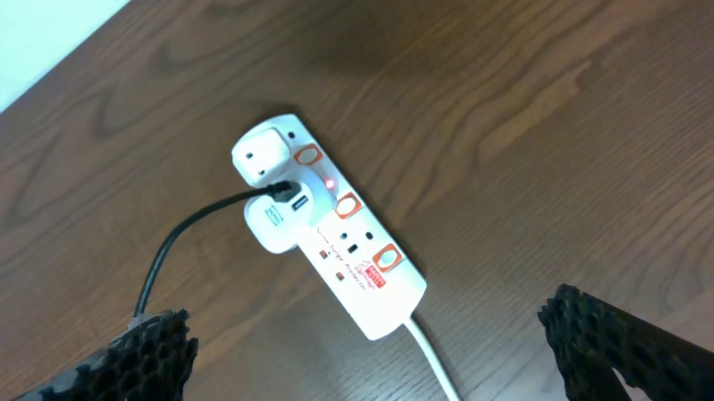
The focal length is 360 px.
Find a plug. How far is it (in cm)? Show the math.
Position in the image: (283, 213)
Endpoints: (255, 236), (324, 184)
Span in pixels = sqrt((324 - 255)**2 + (236 - 184)**2) = 86 px
Actual span ~ 6.6 cm
Distance from the camera = focal length * actual span / span in pixels = 360 * 6.6 / 86 = 27.6 cm
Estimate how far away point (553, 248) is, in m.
0.30
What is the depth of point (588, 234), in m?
0.30
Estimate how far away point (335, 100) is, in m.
0.34
